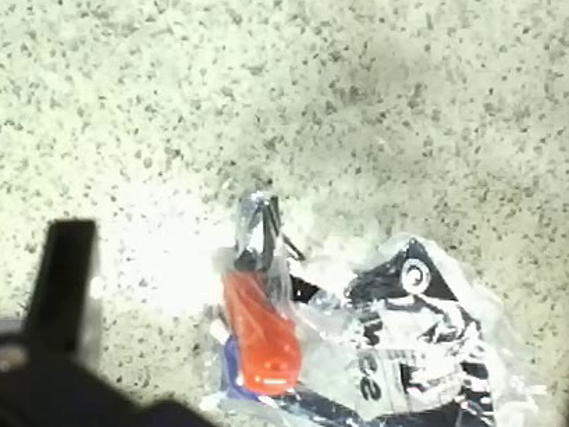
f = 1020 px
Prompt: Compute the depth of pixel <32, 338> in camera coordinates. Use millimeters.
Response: About 121 mm

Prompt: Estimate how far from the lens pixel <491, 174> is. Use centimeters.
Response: About 54.0 cm

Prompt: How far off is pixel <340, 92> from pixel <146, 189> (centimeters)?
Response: About 10.7 cm

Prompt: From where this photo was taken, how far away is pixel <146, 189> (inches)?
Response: About 20.0 in

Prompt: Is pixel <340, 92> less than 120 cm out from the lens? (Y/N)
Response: Y

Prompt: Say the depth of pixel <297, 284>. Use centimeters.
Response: About 52.3 cm

